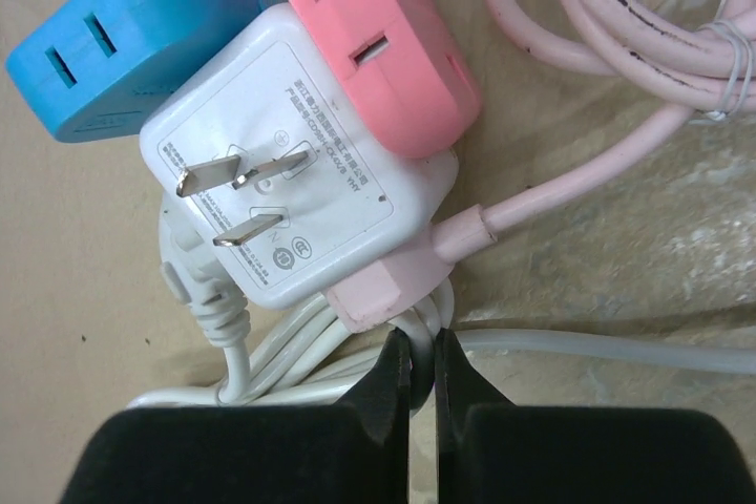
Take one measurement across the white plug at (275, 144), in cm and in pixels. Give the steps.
Physical size: about 5.7 cm
Edge pixels: (205, 67), (378, 257)
Size in pixels = sqrt((378 - 205)^2 + (257 - 67)^2) = 257 px
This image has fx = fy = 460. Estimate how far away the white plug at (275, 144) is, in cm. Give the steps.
Depth = focal length * physical size / size in pixels = 460 * 5.7 / 257 = 10.2 cm
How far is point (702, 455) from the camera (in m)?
0.032
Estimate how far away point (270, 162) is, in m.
0.099
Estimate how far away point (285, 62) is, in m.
0.096
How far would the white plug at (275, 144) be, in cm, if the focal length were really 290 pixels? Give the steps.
Depth = focal length * physical size / size in pixels = 290 * 5.7 / 257 = 6.4 cm
